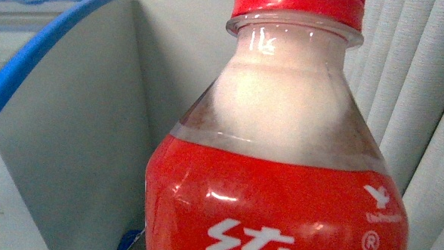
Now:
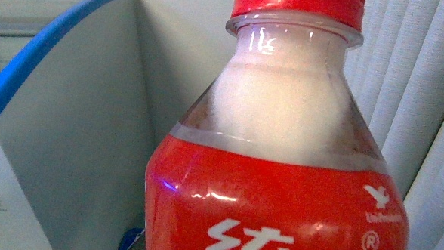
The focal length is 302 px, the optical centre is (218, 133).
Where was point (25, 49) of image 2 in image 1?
[23, 50]
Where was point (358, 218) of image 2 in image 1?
on the gripper
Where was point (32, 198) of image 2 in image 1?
[30, 200]
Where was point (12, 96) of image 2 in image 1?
[9, 98]
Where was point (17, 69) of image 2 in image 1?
[14, 71]
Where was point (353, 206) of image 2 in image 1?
on the gripper
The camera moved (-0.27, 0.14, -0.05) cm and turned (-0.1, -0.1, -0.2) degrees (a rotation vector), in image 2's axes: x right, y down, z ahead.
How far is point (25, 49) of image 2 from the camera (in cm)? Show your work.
Match in image 1: (23, 50)
Lens distortion: small
Corrected for the turn = (23, 50) rotated by (0.1, 0.1, 0.2) degrees = (24, 49)
Shift in x = 24 − 25 = -1 px, too small to triangulate
Estimated depth ≈ 39.6 cm
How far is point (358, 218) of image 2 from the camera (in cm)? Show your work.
Match in image 1: it moves with the camera, so can't triangulate
Estimated depth ≈ 6.3 cm
